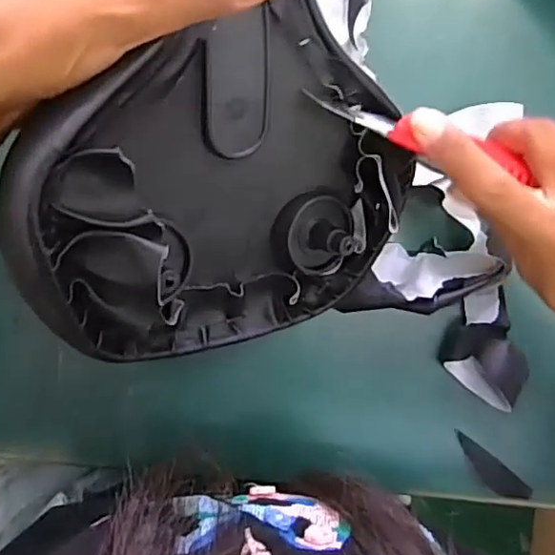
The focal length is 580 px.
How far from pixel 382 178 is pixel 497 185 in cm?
5.4

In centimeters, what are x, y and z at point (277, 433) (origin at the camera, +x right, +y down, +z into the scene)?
(0.0, 9.9, 37.9)

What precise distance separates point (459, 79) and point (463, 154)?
0.426 feet

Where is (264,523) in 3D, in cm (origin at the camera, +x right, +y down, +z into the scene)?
(-0.5, 9.2, 22.6)

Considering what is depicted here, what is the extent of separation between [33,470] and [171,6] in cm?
39.4

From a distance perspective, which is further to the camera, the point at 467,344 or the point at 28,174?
the point at 467,344

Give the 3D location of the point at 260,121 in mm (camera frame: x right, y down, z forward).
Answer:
(-7, -69, 255)

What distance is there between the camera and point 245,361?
1.258ft

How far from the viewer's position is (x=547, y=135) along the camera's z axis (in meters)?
0.243

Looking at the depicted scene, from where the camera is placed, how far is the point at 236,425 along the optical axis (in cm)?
37.8

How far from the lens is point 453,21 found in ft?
1.100

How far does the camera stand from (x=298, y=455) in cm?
37.6

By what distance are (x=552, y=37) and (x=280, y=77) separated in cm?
19.5

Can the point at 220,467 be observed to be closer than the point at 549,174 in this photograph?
No

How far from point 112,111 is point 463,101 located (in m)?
0.217

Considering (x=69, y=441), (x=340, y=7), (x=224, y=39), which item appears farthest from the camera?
(x=69, y=441)

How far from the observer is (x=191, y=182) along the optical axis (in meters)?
0.256

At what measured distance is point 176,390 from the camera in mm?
373

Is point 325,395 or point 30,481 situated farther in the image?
point 30,481

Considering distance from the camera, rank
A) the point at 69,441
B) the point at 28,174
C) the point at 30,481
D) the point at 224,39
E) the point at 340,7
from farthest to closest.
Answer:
1. the point at 30,481
2. the point at 69,441
3. the point at 340,7
4. the point at 224,39
5. the point at 28,174

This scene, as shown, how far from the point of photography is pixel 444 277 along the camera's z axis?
346 mm

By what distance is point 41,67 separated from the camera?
18.5 centimetres

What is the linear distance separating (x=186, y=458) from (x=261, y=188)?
0.185m
